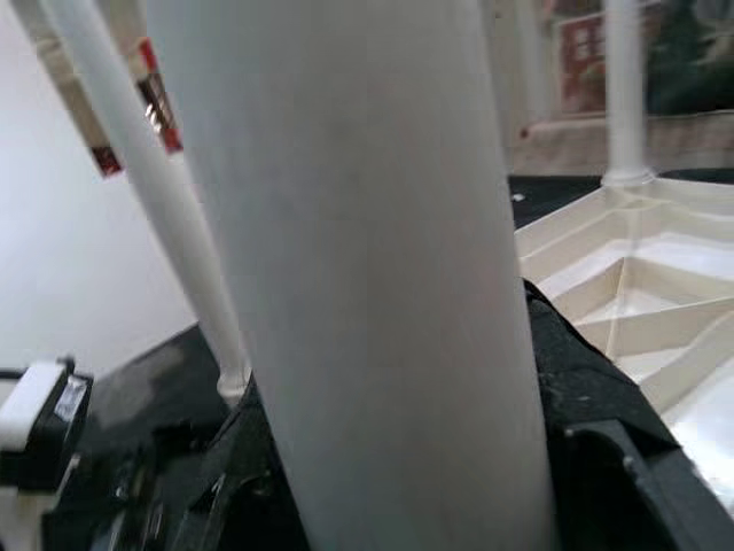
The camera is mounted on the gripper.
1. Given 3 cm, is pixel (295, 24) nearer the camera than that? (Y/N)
N.
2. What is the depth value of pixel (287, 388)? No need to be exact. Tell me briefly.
6 cm.
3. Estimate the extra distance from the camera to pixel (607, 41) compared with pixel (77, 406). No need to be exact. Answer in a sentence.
Pixel (607, 41) sits 32 cm further back.
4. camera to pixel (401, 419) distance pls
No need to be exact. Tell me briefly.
Maybe 5 cm.
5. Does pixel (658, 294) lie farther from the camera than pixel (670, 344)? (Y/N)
Y.
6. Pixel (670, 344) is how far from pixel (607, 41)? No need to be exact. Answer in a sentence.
I'd say 38 cm.
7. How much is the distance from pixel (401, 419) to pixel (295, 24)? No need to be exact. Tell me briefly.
4 cm
